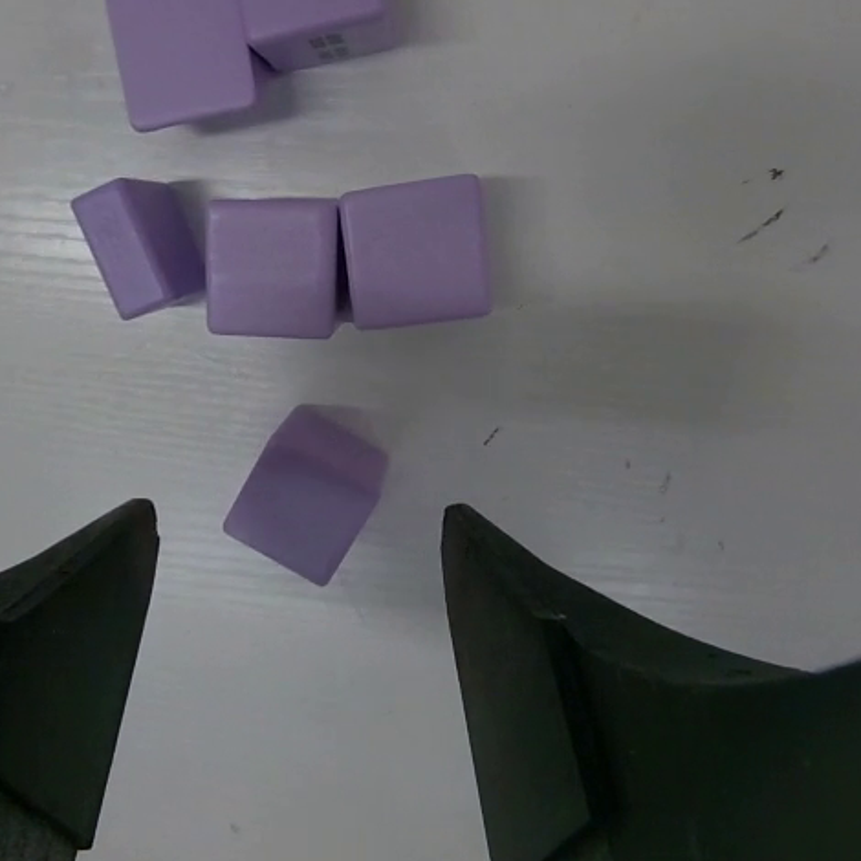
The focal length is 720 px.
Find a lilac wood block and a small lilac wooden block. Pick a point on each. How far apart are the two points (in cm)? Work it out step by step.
Lilac wood block: pixel (301, 30), depth ≈ 14.7 cm
Small lilac wooden block: pixel (187, 65), depth ≈ 15.5 cm
Difference in the image plane ≈ 2.5 cm
Depth difference = 15.5 − 14.7 = 0.8 cm
Straight-line distance = √(difference in the image plane² + depth difference²) = √(2.5² + 0.8²) = 2.6 cm
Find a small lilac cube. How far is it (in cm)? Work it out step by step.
Location: (305, 504)
Edge pixels: (272, 560), (346, 431)
Apparent span = √((346 − 272)² + (560 − 431)²) = 149 px
Actual span ≈ 3.9 cm
Depth = focal length × actual span ÷ apparent span = 720 × 3.9 ÷ 149 = 18.8 cm
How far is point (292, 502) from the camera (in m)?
0.173
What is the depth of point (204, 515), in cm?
21.1
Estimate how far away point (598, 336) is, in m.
0.180
